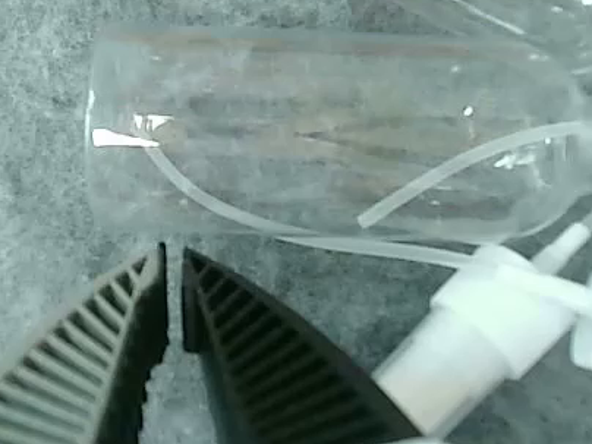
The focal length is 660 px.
In three-dimensional space, how far apart are the spot at pixel (49, 169) and the spot at pixel (182, 406)?
Answer: ~2.6 in
For this image, determine the depth of the spot at pixel (49, 169).
Answer: ~6.3 in
What is the distance between the camera and the spot at pixel (542, 257)?
Answer: ~5.7 in
How far back from the lens is the spot at pixel (260, 331)?
Answer: ~4.4 in
what depth is the spot at pixel (317, 192) at
Answer: ~5.9 in
What distance separates the spot at pixel (510, 185) from the camera?
Answer: ~5.8 in
In three-dimensional space, how far apart are the spot at pixel (510, 185) and the spot at pixel (260, 331)?
Answer: ~2.7 in
Please verify whether the lens is less than 4 in from the spot at pixel (160, 132). Return a boolean.
Answer: false
